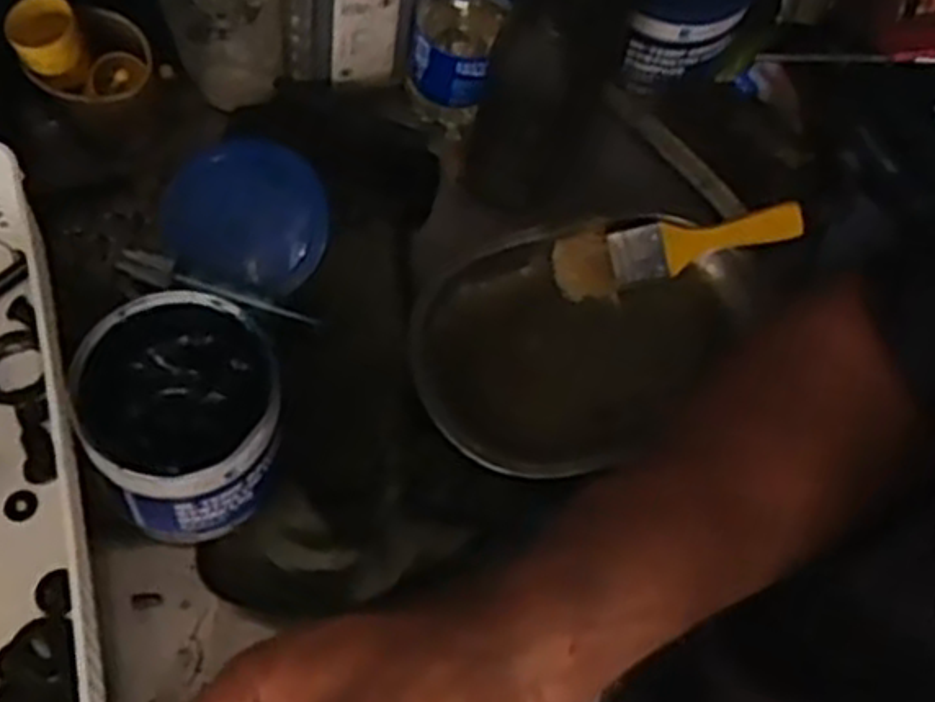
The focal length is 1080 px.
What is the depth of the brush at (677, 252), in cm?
66.1
